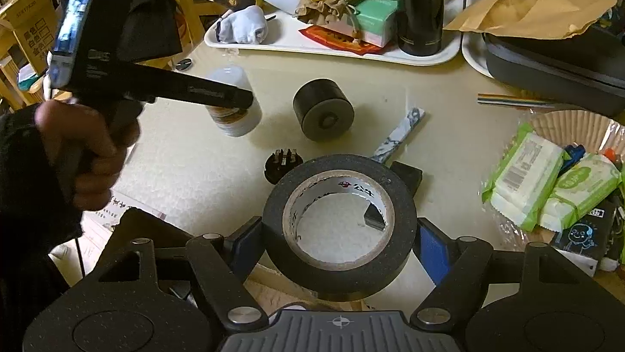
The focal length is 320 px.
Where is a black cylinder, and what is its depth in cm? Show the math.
Pixel: (323, 110)
Endpoints: (311, 80), (335, 138)
Size in the image = sqrt((335 - 311)^2 + (138 - 80)^2) = 63 px
Actual size: about 6.7 cm
Distance from the camera = focal length * actual size / size in the image = 320 * 6.7 / 63 = 34.0 cm
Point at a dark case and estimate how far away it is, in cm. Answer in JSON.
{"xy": [559, 71], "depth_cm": 28.1}
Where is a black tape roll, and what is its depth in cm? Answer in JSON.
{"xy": [340, 166], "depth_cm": 15.0}
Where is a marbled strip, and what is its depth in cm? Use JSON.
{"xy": [400, 135], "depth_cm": 33.5}
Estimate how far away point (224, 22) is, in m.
0.469
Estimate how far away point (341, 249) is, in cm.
27.7
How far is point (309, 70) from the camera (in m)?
0.434
